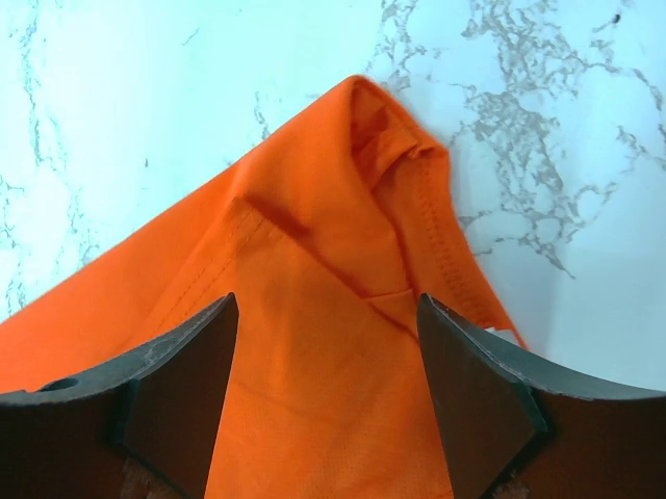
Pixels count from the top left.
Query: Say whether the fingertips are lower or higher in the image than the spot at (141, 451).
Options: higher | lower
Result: higher
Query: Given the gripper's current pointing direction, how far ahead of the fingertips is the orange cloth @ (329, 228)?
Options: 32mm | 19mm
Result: 32mm
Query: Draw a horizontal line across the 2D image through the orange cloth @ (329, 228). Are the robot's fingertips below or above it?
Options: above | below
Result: below
